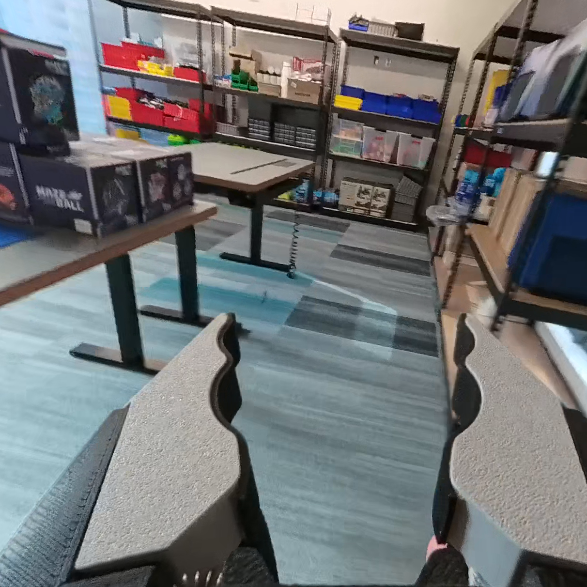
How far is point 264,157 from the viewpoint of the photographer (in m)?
2.69

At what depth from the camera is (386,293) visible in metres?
2.91

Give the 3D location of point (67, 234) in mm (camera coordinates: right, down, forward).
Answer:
(-545, -129, 1088)

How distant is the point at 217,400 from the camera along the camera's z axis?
9.5 centimetres

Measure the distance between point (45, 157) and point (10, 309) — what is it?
1534mm

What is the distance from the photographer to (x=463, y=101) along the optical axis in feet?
14.44

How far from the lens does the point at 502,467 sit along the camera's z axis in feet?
0.22

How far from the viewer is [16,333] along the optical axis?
2042 mm

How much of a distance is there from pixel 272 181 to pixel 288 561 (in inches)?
64.77

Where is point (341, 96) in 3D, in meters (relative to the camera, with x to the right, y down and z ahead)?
(0.569, -2.071, 4.529)

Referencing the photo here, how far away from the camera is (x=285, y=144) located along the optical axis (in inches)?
191.94

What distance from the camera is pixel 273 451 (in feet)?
4.63

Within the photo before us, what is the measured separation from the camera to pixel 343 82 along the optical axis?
5028 millimetres

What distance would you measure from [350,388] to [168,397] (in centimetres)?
178.4

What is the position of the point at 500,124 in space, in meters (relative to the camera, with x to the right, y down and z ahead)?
(1.056, -0.833, 1.972)

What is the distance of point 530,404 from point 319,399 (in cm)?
168.9
